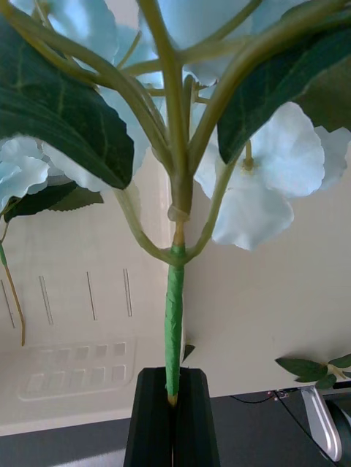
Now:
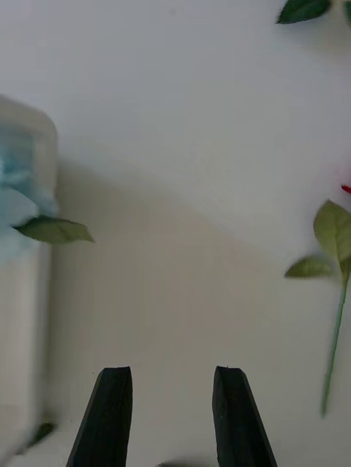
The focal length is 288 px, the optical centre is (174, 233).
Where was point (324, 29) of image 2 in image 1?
out of view
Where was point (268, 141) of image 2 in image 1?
out of view
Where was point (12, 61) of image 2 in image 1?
[116, 17]
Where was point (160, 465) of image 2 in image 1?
[276, 360]
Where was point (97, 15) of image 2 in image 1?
out of view
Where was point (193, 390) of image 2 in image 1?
[299, 293]
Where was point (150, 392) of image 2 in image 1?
[265, 302]
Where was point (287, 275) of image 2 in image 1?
out of view
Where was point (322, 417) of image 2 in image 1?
out of view
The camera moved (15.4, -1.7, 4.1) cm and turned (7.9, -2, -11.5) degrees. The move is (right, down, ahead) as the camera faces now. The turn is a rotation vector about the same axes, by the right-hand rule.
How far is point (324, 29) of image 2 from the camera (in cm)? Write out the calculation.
Match in image 1: out of view, so can't triangulate
Estimated depth ≈ 29.2 cm
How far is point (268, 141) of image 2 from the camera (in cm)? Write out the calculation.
Match in image 1: out of view, so can't triangulate
Estimated depth ≈ 31.2 cm
